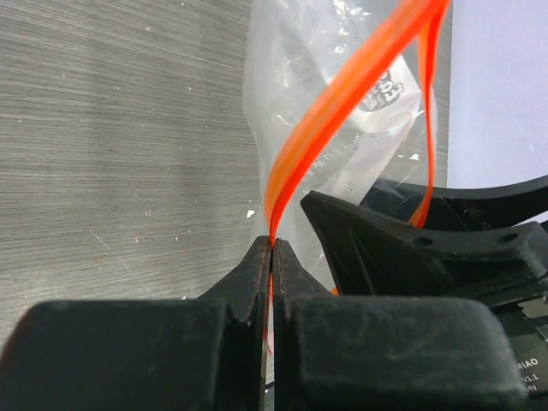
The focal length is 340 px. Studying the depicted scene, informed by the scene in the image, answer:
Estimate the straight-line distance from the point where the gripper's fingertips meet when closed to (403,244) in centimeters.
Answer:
6.0

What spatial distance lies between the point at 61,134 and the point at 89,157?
0.023 m

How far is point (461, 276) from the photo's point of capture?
134mm

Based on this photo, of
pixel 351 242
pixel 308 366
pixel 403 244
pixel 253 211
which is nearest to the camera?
pixel 308 366

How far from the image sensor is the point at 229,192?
327mm

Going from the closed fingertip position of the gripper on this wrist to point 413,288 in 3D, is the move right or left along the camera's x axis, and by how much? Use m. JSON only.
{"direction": "right", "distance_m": 0.067}

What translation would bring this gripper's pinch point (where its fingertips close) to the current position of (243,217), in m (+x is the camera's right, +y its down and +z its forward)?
(-0.029, -0.006, 0.189)

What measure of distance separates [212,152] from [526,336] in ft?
0.853

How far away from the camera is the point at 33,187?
0.220 meters

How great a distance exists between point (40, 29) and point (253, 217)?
224mm

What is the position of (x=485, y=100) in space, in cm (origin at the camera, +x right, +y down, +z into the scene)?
(43.0, -21.7, 67.6)

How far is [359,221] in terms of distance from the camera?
0.573ft

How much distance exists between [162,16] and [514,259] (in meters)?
0.293

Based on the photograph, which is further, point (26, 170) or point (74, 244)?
point (74, 244)

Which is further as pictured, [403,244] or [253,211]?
[253,211]

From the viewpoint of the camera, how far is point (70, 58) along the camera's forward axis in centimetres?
23.0

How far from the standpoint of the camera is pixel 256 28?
33.7 centimetres

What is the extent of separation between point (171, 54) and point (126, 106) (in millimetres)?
62

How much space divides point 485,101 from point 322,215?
665 mm

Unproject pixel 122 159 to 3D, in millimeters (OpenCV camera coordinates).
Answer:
(-117, -37, 257)

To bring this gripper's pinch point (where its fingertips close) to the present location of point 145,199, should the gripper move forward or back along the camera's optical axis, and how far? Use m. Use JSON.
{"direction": "forward", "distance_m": 0.122}

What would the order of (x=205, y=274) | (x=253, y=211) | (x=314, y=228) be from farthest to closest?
(x=253, y=211) → (x=205, y=274) → (x=314, y=228)

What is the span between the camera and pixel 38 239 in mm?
223

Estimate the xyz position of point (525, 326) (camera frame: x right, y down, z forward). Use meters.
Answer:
(0.092, 0.044, 0.122)

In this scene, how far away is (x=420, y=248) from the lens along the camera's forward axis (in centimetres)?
14.4

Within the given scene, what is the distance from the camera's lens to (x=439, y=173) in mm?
666
